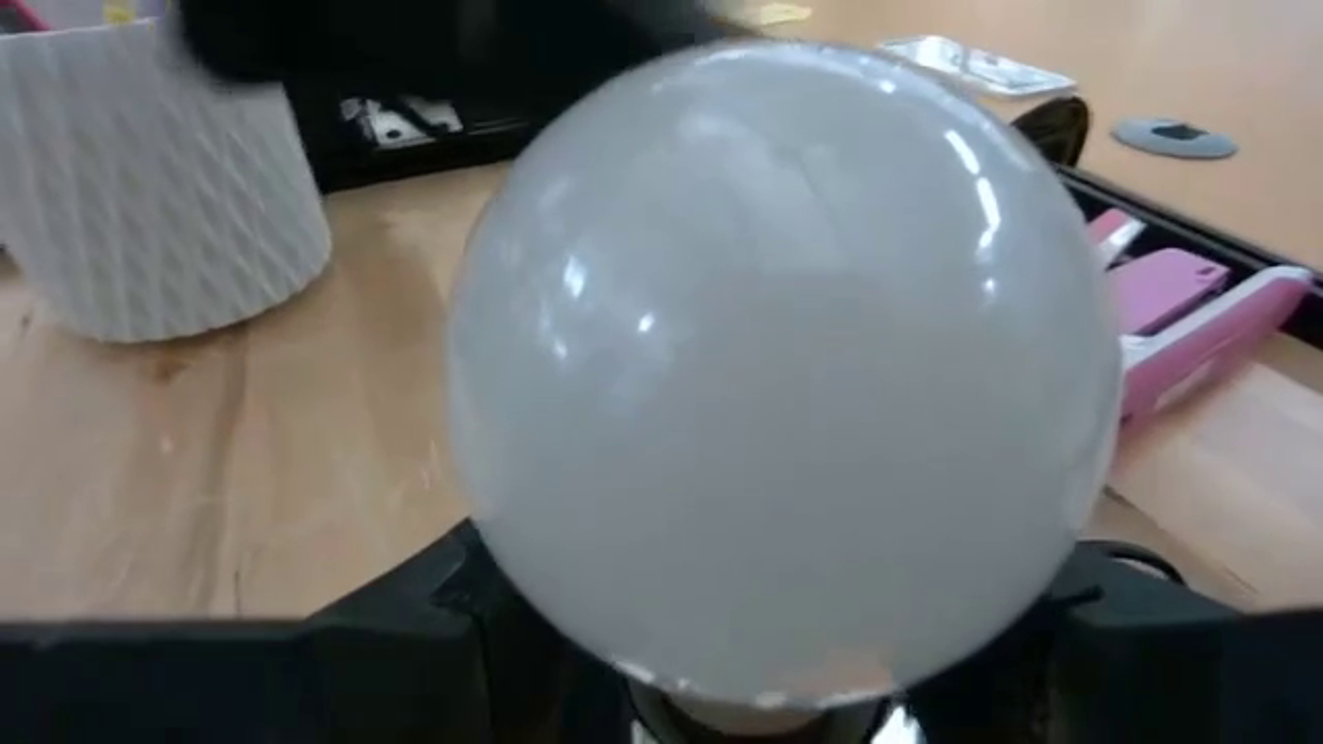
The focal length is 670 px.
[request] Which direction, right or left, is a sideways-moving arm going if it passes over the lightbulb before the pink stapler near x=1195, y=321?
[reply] right
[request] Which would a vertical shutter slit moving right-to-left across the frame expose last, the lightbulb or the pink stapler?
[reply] the lightbulb
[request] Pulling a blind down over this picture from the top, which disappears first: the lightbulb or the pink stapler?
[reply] the pink stapler
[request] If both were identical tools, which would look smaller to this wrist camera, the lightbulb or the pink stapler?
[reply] the pink stapler
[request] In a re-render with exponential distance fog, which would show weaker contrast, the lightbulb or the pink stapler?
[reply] the pink stapler
